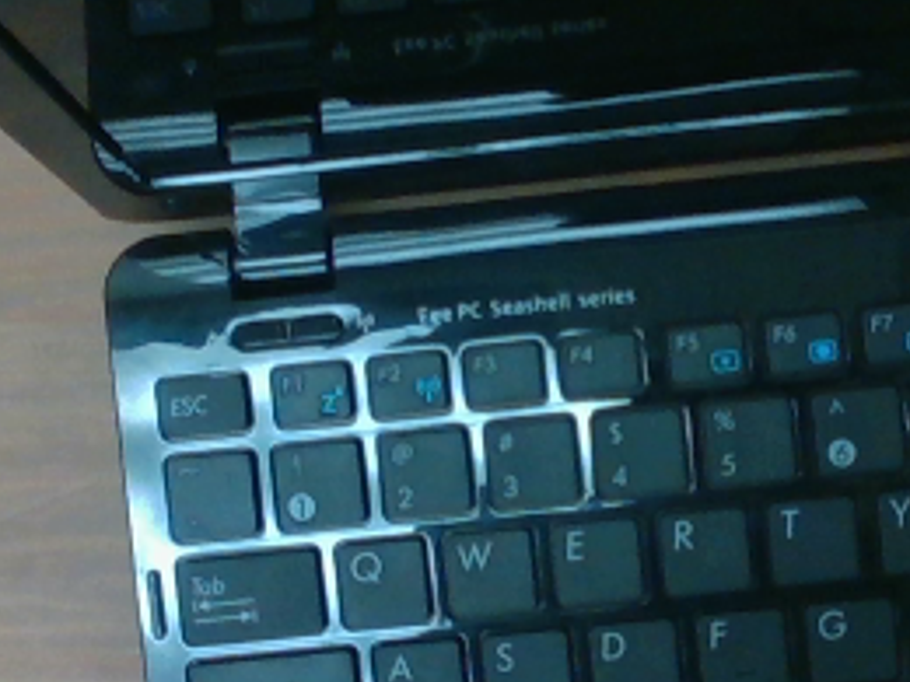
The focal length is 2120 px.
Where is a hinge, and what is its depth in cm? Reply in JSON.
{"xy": [281, 236], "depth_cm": 35.0}
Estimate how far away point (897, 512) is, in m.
0.341
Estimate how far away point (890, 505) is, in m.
0.341
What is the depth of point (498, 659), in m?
0.342
